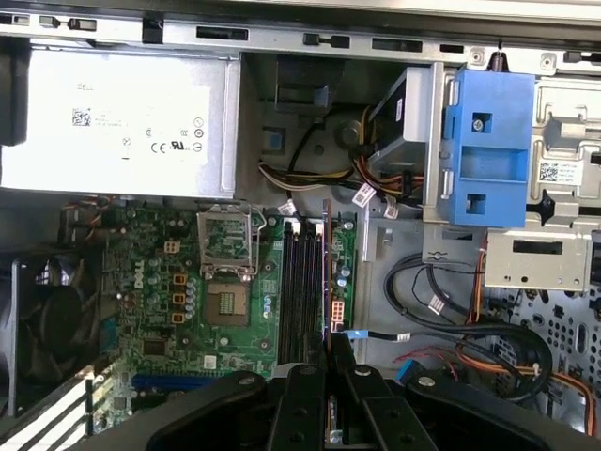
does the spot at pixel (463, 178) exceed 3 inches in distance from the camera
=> Yes
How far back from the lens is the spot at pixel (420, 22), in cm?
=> 18.7 centimetres
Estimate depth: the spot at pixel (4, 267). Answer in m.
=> 0.214 metres
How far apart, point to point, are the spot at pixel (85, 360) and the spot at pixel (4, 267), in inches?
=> 4.1 inches
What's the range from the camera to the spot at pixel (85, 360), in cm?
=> 28.2 centimetres
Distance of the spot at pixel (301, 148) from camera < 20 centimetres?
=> No
